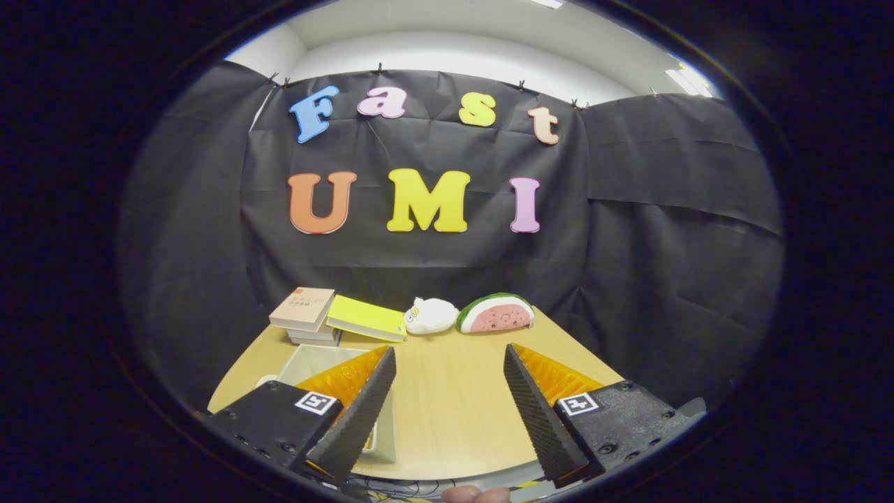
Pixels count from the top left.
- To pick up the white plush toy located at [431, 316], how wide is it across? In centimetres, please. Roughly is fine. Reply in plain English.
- The breadth of the white plush toy located at [431, 316] is about 20 cm.
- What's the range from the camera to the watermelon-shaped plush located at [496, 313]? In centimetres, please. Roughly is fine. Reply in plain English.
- The watermelon-shaped plush located at [496, 313] sits 78 cm from the camera.
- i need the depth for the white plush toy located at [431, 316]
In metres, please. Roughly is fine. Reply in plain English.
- The estimated depth of the white plush toy located at [431, 316] from the camera is 0.74 m.
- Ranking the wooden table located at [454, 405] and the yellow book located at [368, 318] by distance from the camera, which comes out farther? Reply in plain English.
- In terms of distance to the camera, between the wooden table located at [454, 405] and the yellow book located at [368, 318] the larger belongs to the yellow book.
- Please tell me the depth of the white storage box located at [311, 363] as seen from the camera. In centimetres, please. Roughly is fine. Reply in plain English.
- The range from the camera to the white storage box located at [311, 363] is 39 cm.
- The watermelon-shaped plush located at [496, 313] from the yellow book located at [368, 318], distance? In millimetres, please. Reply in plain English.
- The 3D distance between the watermelon-shaped plush located at [496, 313] and the yellow book located at [368, 318] comes to 445 mm.
